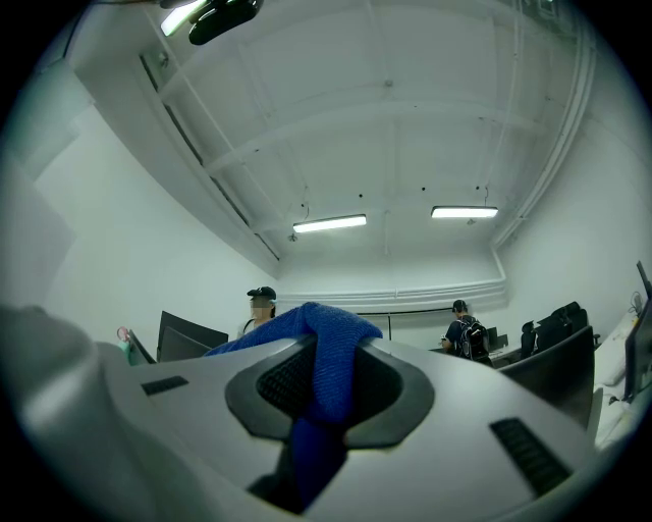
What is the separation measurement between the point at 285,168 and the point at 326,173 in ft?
2.101

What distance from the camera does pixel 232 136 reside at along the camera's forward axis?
1.621 m

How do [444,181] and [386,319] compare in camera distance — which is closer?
[444,181]

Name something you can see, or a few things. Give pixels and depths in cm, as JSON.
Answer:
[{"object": "cloth", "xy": [306, 327], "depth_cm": 9.9}]

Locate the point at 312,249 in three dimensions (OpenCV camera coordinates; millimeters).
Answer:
(-446, -303, 3665)

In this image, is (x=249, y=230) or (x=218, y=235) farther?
(x=249, y=230)

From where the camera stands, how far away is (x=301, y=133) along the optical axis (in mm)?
1565

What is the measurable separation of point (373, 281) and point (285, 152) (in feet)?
8.820

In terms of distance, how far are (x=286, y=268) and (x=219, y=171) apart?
8.285 ft

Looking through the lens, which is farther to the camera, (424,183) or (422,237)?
(422,237)

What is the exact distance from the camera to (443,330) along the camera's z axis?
99.98 inches

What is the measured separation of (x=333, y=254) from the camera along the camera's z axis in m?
3.503

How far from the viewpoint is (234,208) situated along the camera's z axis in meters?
2.679

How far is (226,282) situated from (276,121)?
8.045 feet

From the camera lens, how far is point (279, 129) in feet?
5.006

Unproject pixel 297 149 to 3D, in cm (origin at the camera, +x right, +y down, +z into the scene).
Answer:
(-46.4, -159.0, 187.0)

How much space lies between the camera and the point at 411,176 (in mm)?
2069

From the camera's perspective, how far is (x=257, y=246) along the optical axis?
10.563 ft
